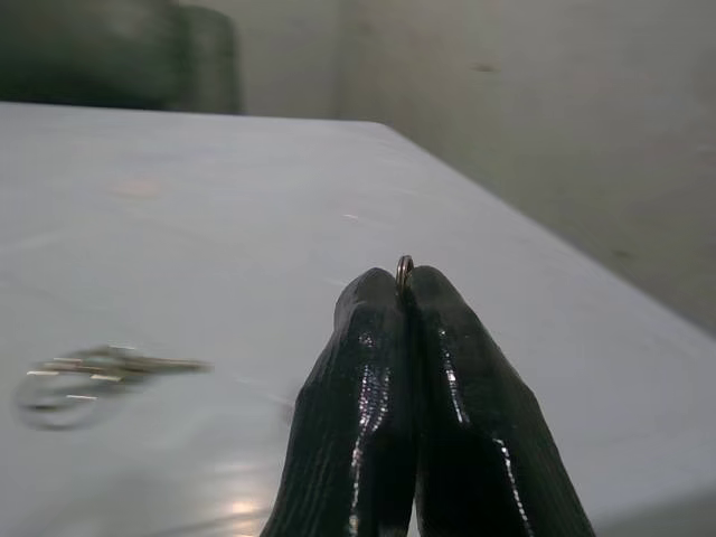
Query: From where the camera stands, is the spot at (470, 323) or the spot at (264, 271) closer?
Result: The spot at (470, 323)
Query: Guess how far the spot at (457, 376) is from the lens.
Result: 6.3 cm
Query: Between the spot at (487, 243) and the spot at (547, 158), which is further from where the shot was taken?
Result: The spot at (547, 158)
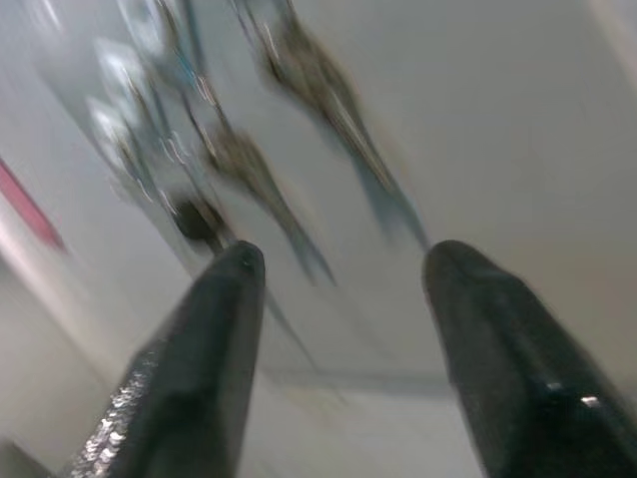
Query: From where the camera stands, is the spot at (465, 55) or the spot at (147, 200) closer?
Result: The spot at (465, 55)
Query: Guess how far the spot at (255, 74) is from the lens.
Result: 13.8 cm
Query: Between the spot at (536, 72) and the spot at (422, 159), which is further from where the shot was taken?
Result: The spot at (422, 159)
